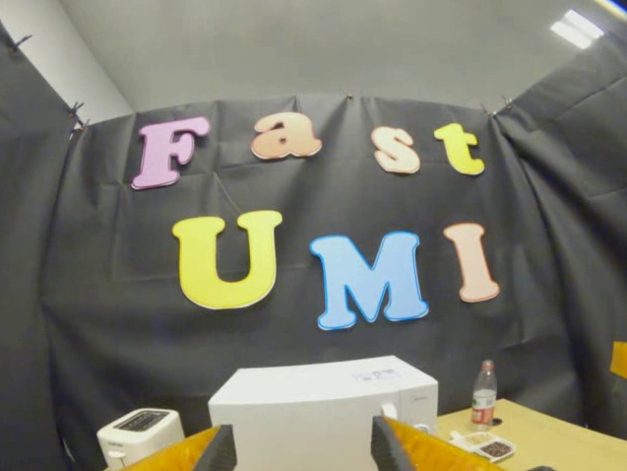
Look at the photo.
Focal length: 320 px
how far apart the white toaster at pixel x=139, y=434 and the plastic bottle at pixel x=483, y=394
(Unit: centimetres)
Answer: 83.9 centimetres.
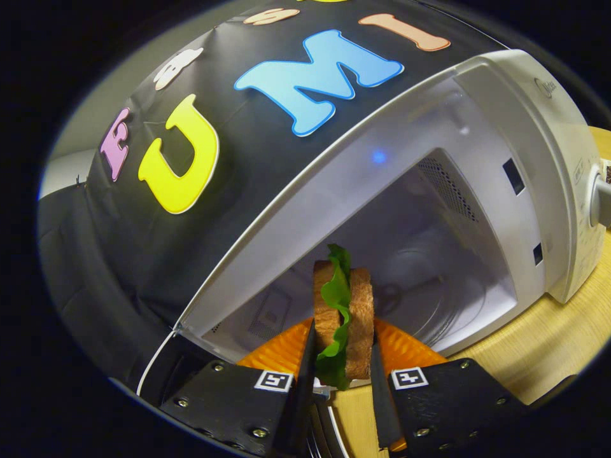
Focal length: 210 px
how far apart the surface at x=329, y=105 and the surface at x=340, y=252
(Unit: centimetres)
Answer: 38.9 centimetres.
